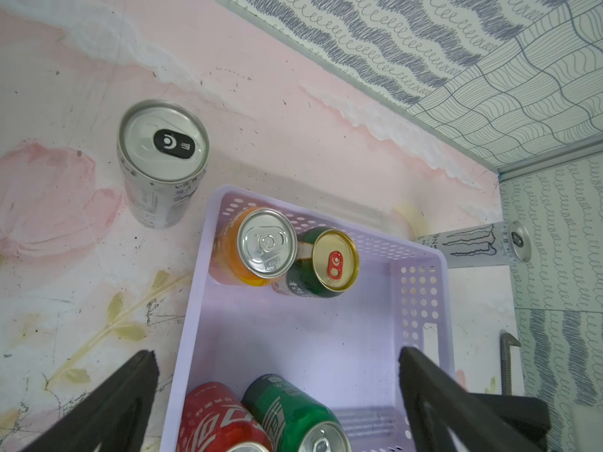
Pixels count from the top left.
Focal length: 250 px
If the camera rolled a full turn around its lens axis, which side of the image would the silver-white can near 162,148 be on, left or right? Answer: left
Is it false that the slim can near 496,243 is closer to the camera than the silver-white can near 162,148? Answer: yes
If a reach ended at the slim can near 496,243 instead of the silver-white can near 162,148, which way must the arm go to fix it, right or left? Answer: left
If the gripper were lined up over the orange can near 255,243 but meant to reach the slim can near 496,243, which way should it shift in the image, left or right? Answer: right
